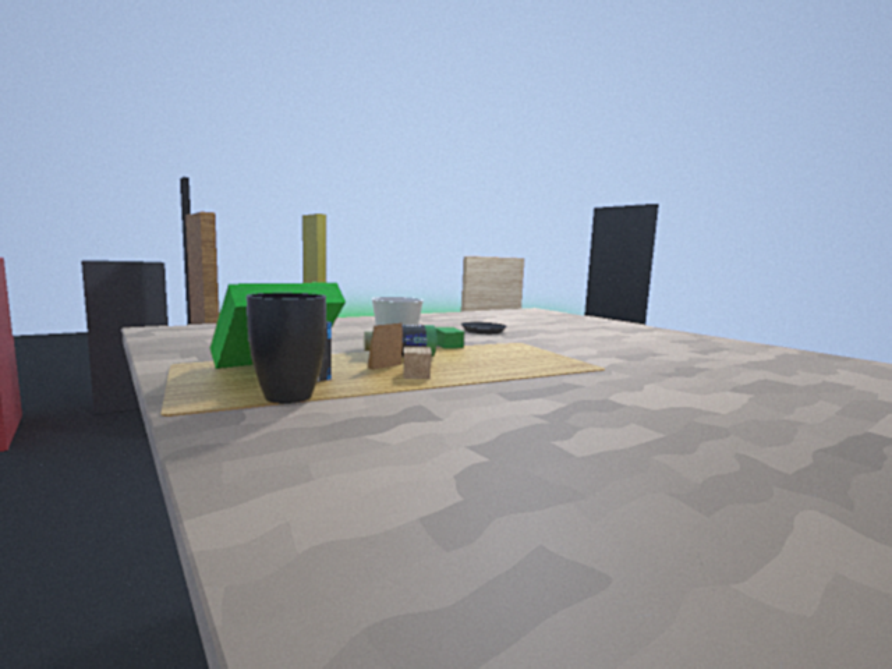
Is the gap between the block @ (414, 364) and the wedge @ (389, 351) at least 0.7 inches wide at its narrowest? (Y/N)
Y.

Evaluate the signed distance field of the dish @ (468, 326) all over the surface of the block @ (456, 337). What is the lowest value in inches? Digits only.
4.5

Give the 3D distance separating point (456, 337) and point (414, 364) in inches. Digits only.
8.5

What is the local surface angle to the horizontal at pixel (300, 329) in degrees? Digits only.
88

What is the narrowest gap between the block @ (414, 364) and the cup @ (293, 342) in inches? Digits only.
4.4

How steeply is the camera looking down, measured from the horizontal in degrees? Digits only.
10

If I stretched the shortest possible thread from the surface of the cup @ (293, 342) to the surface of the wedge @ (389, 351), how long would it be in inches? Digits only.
4.4

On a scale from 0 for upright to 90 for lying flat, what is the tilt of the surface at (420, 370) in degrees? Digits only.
0

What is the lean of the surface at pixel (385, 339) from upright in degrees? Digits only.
0

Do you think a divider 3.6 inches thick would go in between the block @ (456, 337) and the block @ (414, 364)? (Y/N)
Y.

